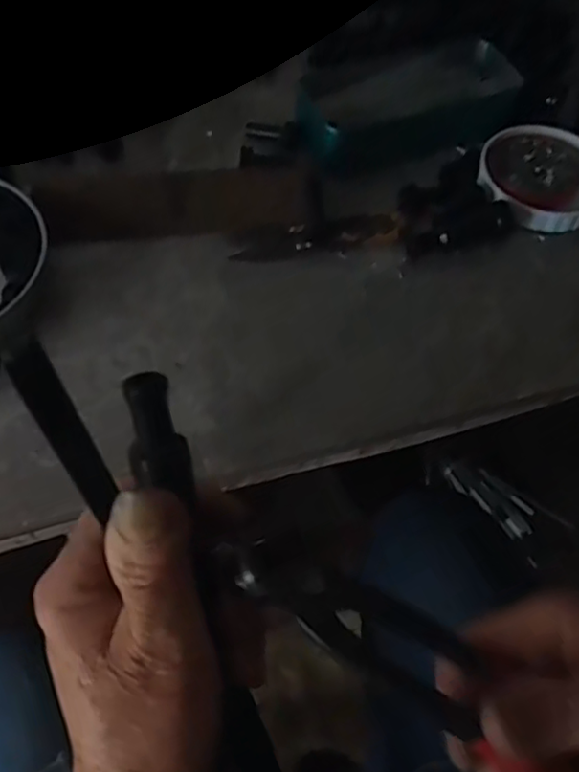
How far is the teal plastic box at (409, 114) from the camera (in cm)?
46.6
